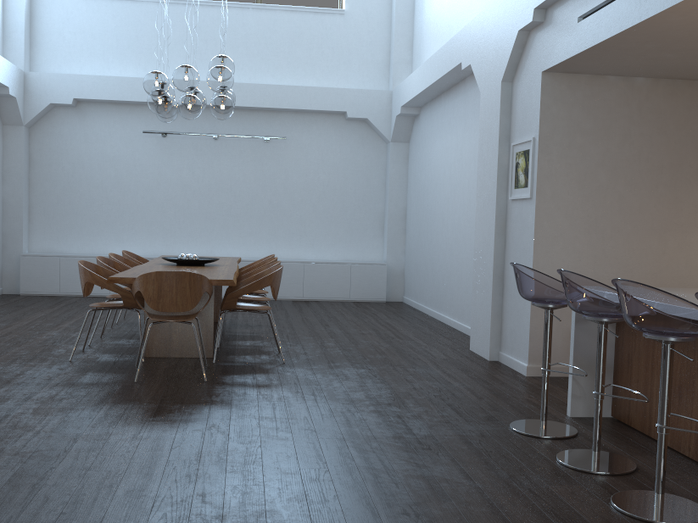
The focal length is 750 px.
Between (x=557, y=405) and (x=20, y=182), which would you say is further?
(x=20, y=182)

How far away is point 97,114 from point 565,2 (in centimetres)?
809

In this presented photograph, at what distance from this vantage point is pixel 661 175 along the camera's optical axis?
6.35 m

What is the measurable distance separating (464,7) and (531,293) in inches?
225

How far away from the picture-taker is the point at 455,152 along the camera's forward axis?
9.37m

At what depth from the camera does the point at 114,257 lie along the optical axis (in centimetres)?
809

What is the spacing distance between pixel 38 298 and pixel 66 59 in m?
3.73

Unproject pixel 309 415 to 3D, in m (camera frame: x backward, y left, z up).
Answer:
(-4.73, 0.25, -0.97)

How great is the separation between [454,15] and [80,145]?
6.00 metres

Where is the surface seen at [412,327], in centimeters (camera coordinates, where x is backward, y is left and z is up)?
(-906, -76, -80)

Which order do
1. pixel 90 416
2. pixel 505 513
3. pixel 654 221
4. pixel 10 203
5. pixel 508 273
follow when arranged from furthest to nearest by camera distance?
pixel 10 203 > pixel 508 273 > pixel 654 221 > pixel 90 416 > pixel 505 513

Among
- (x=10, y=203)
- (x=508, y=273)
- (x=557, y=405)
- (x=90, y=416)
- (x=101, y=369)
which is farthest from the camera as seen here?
(x=10, y=203)

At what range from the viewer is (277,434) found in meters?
4.29

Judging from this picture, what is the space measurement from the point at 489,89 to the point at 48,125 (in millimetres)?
7422

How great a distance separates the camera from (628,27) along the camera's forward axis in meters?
4.78

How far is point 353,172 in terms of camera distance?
12.2 meters

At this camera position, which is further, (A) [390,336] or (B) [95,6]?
(B) [95,6]

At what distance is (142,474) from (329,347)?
3912mm

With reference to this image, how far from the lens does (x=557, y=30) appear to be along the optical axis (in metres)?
5.87

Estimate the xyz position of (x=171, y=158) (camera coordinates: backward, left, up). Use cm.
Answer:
(-1181, 280, 163)

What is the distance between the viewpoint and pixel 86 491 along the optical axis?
3287 millimetres

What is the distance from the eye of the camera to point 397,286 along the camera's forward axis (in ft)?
39.8

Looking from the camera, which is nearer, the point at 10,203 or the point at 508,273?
the point at 508,273
